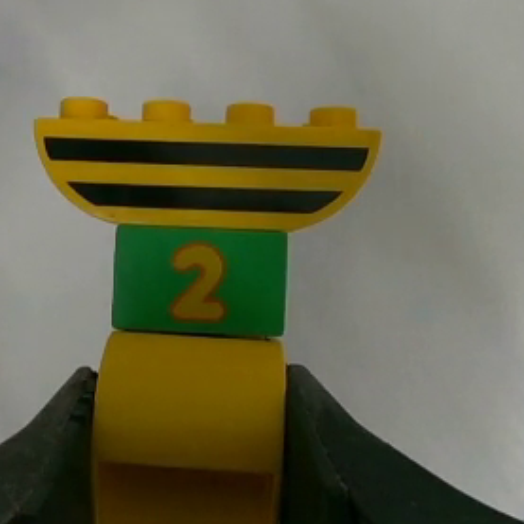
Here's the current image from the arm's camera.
Length of the yellow lego near (254,173) in inches?
Answer:
2.3in
Determine the physical width of the yellow lego near (254,173). Give it in inches.
Answer:
0.7in
